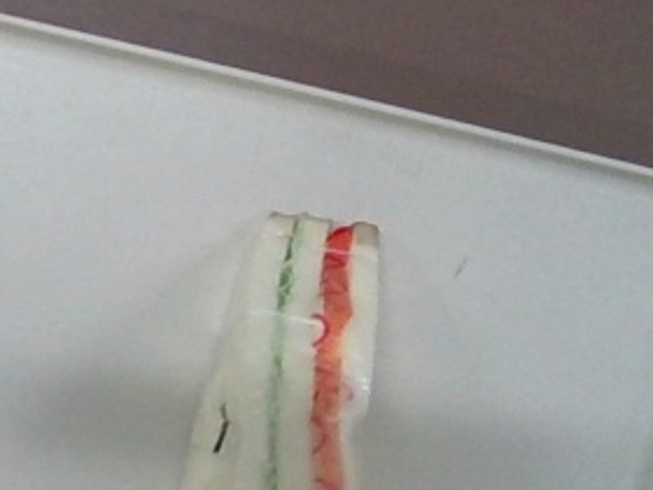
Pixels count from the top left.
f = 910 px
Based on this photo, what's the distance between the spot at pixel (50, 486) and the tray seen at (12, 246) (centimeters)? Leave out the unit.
10.3
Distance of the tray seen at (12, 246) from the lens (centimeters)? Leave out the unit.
35.9
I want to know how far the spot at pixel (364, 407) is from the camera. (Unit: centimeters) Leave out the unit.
38.5
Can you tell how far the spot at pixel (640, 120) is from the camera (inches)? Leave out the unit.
16.0
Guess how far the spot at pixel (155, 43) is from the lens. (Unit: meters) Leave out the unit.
0.370
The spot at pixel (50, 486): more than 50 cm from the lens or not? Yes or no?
No
